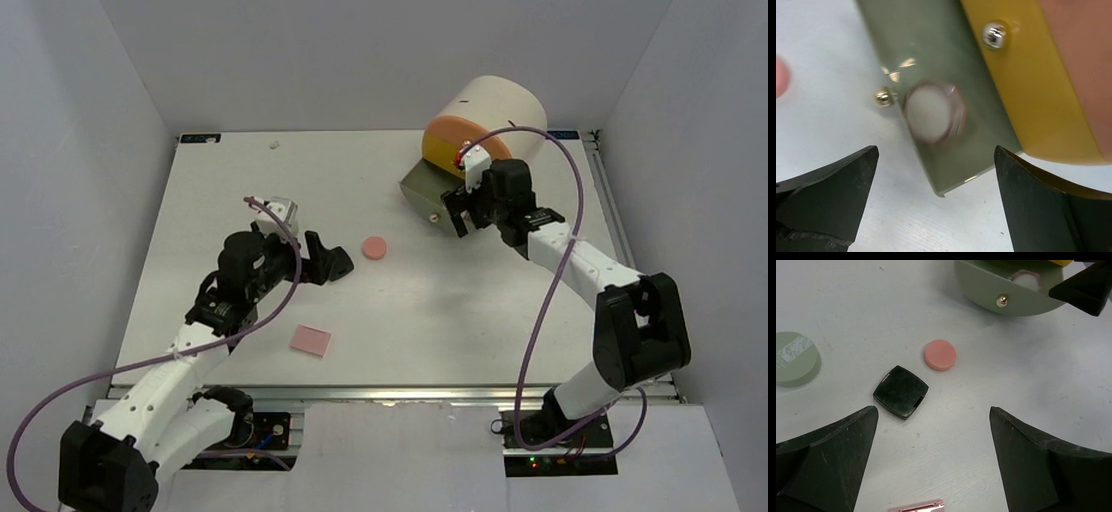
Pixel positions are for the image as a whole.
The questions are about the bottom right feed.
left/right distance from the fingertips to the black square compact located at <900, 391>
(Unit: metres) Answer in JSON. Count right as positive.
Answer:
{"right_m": -0.055}
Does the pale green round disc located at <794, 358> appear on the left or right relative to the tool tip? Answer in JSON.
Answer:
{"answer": "left"}
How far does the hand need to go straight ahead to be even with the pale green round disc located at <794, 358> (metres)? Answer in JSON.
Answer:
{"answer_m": 0.124}
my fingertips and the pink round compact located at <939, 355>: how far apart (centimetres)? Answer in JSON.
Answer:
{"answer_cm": 21.7}
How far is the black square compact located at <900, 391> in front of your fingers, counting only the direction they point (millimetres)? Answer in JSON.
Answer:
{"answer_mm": 110}
